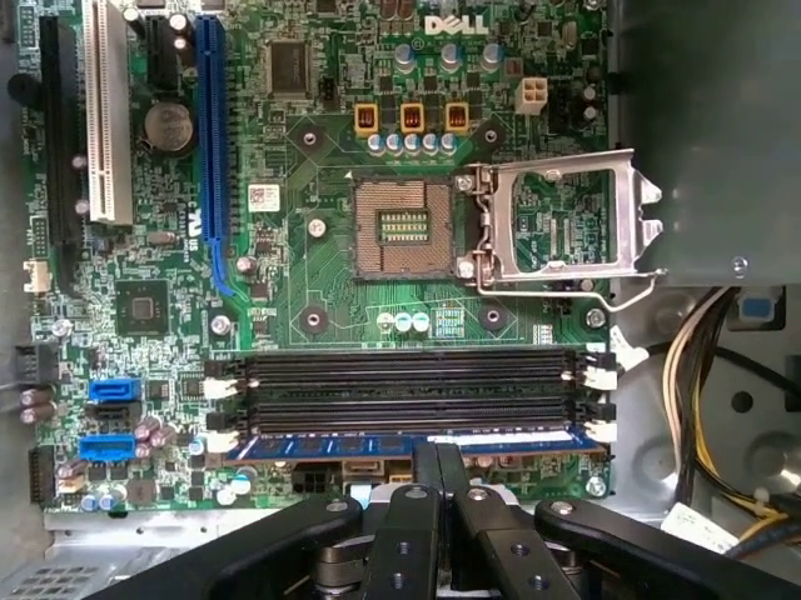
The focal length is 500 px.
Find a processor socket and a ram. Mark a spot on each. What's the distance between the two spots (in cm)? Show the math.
Processor socket: pixel (401, 225), depth ≈ 20.4 cm
Ram: pixel (324, 445), depth ≈ 19.1 cm
Difference across the image ≈ 9.2 cm
Depth difference = 20.4 − 19.1 = 1.3 cm
Straight-line distance = √(difference across the image² + depth difference²) = √(9.2² + 1.3²) = 9.3 cm
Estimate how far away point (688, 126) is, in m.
0.163
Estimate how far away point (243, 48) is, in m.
0.202
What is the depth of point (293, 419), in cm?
20.3
